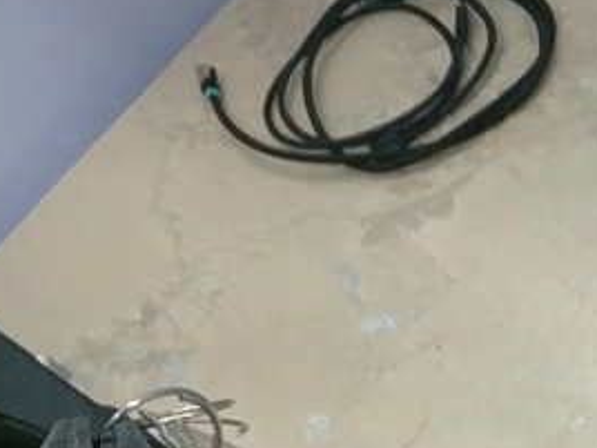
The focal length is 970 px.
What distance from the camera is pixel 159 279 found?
665 millimetres

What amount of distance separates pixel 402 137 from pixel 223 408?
0.678 ft

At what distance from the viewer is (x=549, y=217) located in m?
0.57

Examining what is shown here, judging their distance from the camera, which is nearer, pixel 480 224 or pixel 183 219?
pixel 480 224

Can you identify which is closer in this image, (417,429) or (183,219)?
(417,429)

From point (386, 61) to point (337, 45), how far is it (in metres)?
0.05

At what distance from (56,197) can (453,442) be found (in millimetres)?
393

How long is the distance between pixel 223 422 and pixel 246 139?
8.77 inches

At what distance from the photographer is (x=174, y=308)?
25.32 inches

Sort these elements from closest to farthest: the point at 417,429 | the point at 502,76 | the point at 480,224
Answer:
the point at 417,429 < the point at 480,224 < the point at 502,76

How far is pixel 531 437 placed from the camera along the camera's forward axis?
0.50 meters

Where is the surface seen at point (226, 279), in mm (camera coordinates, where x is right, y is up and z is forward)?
(-50, -37, 640)

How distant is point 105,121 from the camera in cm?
81.3

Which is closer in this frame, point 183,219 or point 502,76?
point 502,76

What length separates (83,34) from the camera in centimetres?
76.8

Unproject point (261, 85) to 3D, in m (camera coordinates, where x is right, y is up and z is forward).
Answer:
(-0.030, 0.103, 0.738)

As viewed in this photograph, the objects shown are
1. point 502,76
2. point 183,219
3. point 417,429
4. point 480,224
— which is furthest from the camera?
point 183,219

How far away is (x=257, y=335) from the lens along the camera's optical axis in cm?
60.3

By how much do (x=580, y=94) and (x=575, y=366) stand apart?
0.18 m

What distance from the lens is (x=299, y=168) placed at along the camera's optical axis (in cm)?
67.2

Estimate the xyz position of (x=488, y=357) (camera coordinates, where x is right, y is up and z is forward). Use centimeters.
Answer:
(9.7, -7.1, 53.5)

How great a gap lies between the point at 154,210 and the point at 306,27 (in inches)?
7.23

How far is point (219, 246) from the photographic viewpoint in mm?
661
